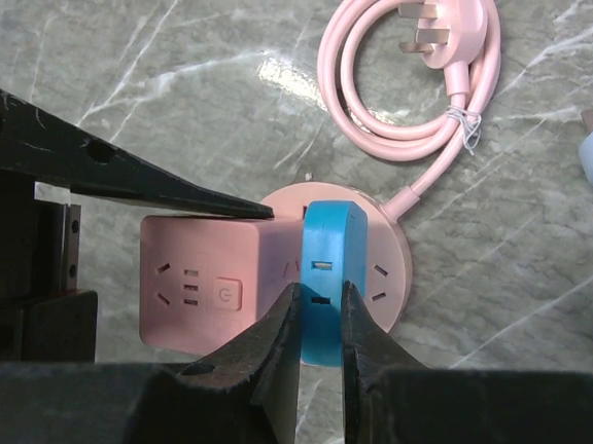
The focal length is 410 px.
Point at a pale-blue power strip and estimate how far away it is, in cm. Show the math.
Pixel: (334, 249)
Edges: (330, 365), (335, 201)
Span in pixels = √((335 - 330)² + (365 - 201)²) = 164 px
Physical span ≈ 6.1 cm
Distance = focal length · physical span / span in pixels = 410 · 6.1 / 164 = 15.2 cm
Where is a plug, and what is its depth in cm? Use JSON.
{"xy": [450, 33], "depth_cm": 19.5}
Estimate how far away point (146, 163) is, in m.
0.146
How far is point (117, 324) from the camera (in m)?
0.295
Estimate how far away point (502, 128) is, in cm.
21.3
